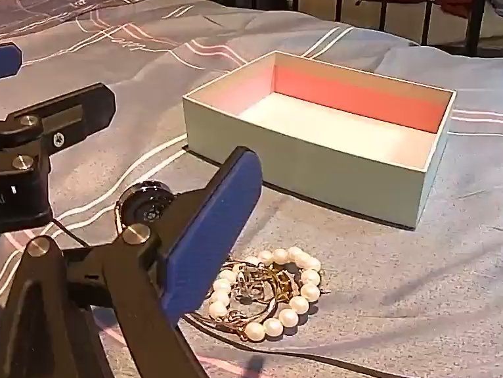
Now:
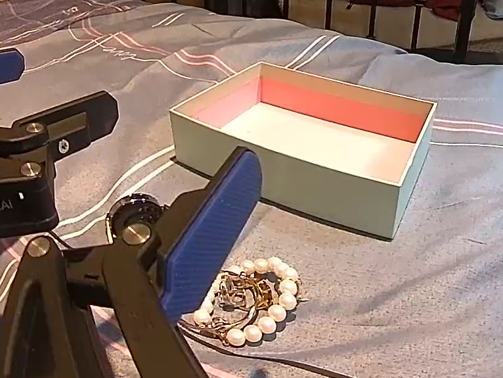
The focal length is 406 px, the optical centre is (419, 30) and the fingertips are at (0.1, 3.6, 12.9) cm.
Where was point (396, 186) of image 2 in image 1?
[423, 173]
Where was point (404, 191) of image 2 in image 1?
[427, 180]
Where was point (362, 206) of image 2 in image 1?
[384, 195]
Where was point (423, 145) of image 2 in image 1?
[443, 135]
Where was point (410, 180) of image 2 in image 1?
[432, 169]
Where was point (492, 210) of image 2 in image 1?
out of view
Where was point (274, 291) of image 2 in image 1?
[295, 283]
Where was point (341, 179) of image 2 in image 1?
[366, 166]
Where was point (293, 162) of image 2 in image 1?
[314, 149]
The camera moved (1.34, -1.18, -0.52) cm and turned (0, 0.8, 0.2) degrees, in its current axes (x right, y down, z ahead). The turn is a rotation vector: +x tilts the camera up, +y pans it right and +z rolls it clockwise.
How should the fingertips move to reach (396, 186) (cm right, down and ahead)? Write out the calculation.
In image 1: (423, 173)
Lens distortion: small
Corrected for the turn = (423, 173) rotated by (0, -0.8, -0.2) degrees = (418, 173)
Parallax in x = 418 - 396 = 22 px
Pixels from centre = 418 - 419 = -1 px
Depth = (focal length * move right - pixels from centre * move ahead) / parallax = (406 * 1.34 - (-1) * (-0.52)) / 22 = (544.04 - 0.52) / 22 = 543.52 / 22 = 24.7 cm
Right of the camera: about -1.4 cm
Down from the camera: about 10.0 cm
From the fingertips = (right, down, depth) - fingertips = (-1.4, 10.0, 24.7) - (0.1, 3.6, 12.9) = (-1.5, 6.4, 11.8) cm
Between the fingers? no
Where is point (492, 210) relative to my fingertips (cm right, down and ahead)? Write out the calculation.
In image 1: out of view, so can't triangulate
Estimated depth: about 29.5 cm
Right of the camera: about 5.8 cm
Down from the camera: about 14.2 cm
From the fingertips = (right, down, depth) - fingertips = (5.8, 14.2, 29.5) - (0.1, 3.6, 12.9) = (5.7, 10.6, 16.6) cm
Between the fingers? no
